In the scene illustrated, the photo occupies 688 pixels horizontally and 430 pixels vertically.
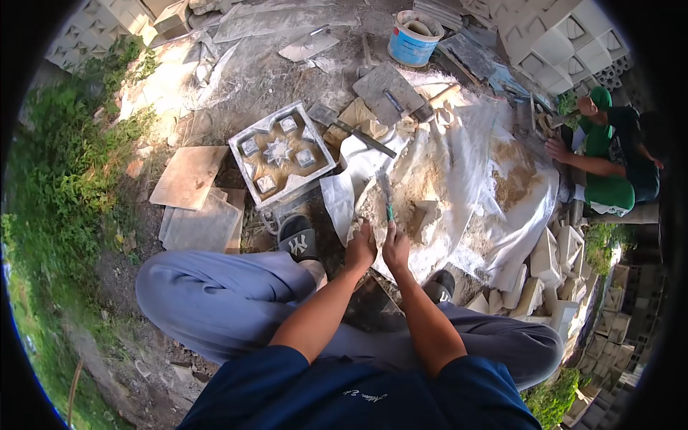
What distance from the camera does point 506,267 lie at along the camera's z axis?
0.682 meters

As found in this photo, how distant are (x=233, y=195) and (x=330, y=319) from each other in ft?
1.628

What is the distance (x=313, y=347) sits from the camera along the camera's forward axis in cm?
32.1

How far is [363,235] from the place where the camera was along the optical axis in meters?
0.590

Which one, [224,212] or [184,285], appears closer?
[184,285]

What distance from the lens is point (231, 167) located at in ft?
2.221

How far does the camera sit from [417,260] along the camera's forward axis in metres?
0.657

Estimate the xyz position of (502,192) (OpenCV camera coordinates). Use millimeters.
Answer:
(634, -115, 678)

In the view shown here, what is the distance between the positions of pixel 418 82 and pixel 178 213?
3.116ft

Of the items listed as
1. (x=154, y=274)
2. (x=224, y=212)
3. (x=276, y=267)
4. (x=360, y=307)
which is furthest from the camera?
(x=224, y=212)

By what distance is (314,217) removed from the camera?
0.680 m

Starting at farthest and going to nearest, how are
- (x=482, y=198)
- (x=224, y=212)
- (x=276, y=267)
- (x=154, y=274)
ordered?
(x=482, y=198) > (x=224, y=212) > (x=276, y=267) > (x=154, y=274)

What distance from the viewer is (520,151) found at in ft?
2.281

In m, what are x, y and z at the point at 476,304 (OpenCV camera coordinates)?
(0.505, 0.301, 0.658)

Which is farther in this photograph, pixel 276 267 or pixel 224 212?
pixel 224 212

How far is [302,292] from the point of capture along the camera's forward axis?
0.502 metres

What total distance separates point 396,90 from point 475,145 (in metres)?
0.354

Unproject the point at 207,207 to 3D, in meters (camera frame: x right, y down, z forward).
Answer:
(-0.410, -0.047, 0.600)

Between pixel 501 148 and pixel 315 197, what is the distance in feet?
2.533

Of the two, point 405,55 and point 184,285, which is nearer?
point 184,285

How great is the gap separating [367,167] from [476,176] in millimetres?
393

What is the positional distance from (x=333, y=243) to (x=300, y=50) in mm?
783

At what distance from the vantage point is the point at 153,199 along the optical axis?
54.0 cm
